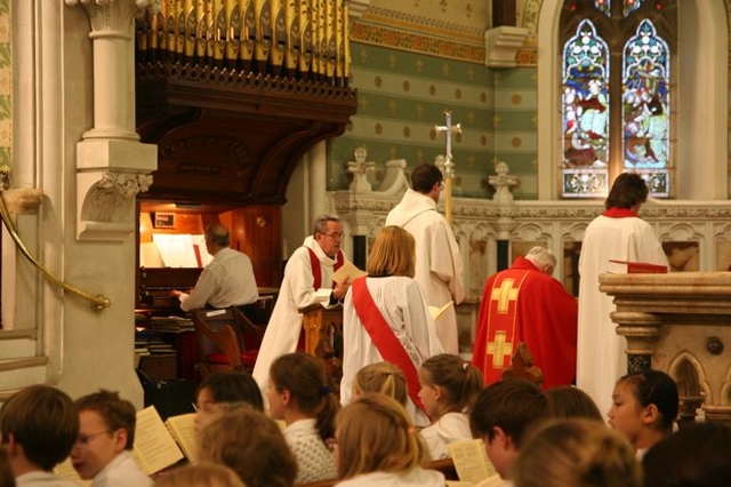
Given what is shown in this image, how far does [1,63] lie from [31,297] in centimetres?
160

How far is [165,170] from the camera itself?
17150mm

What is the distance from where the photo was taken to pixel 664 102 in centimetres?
2234

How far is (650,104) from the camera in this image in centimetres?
2234

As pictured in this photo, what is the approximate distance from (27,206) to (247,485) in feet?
28.3

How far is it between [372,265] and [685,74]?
12207mm

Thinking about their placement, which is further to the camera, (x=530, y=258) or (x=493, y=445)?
(x=530, y=258)

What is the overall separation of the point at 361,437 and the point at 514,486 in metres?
1.88

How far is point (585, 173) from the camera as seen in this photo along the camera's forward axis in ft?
72.7

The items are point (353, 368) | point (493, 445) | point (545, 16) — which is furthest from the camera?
point (545, 16)

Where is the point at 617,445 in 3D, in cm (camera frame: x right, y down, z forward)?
(45, 36, 351)

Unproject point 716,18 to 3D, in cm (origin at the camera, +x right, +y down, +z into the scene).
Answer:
(383, -244, 2143)

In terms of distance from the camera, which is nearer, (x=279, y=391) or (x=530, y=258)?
(x=279, y=391)

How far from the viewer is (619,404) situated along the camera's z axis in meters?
7.46

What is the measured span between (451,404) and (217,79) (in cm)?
773

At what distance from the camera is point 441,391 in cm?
840

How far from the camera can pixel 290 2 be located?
1633 cm

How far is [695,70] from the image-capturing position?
21.8 metres

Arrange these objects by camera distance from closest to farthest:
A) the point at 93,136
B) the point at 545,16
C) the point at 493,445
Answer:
the point at 493,445
the point at 93,136
the point at 545,16

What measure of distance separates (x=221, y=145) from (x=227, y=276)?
2376mm

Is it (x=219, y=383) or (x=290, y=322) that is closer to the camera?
(x=219, y=383)

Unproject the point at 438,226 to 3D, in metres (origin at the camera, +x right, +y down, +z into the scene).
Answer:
(0.48, -0.11, 13.13)

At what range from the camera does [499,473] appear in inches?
245
